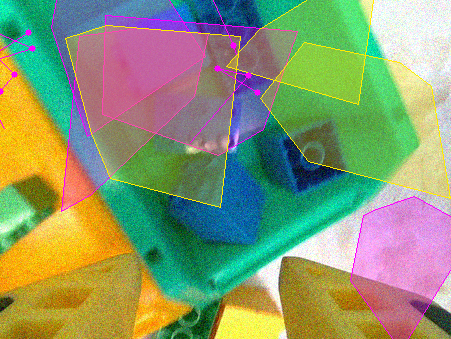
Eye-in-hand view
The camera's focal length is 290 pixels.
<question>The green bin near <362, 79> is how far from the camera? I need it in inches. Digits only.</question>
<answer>4.7</answer>
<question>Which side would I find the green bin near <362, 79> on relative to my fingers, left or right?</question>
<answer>right</answer>
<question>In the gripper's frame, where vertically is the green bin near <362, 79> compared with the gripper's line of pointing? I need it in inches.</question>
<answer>up by 2.0</answer>
